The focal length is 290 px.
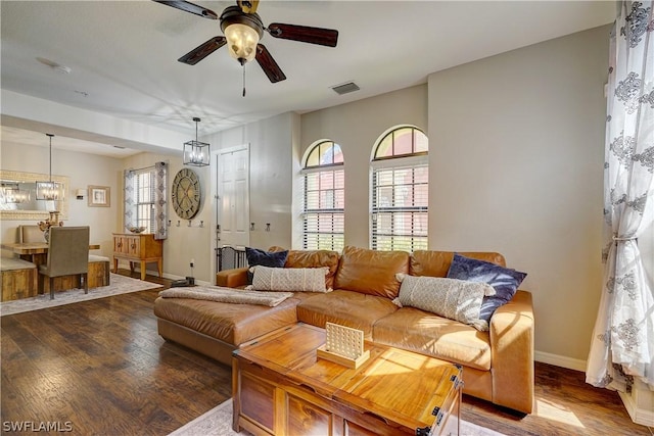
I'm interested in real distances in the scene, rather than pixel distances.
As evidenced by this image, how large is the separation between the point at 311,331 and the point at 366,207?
6.84ft

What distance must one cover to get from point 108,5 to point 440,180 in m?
3.29

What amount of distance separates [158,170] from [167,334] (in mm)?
4542

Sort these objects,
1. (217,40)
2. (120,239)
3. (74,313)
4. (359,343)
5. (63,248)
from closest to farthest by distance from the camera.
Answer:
(359,343)
(217,40)
(74,313)
(63,248)
(120,239)

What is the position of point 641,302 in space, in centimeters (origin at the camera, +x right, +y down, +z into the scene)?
(192, 52, 177)

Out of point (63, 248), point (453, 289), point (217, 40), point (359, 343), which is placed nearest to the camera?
point (359, 343)

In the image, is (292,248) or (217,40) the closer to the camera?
(217,40)

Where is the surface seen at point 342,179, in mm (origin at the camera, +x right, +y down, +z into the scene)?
(226, -553, 4125)

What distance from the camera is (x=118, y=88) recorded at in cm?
350

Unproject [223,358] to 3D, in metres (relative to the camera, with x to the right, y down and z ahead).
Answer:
(-0.87, 1.18, 2.42)

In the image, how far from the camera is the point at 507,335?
1.83 meters

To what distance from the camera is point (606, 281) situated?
200cm

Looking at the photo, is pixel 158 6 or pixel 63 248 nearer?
pixel 158 6

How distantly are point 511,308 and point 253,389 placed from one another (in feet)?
5.86

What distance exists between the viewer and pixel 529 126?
107 inches

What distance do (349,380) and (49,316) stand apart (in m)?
4.46

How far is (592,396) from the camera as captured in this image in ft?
6.84

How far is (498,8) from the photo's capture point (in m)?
2.23

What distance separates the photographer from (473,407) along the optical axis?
1.96 metres

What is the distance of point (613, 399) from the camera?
205 centimetres

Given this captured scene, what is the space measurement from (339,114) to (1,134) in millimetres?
6523

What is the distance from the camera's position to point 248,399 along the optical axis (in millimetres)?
1684

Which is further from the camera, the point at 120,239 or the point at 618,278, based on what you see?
the point at 120,239
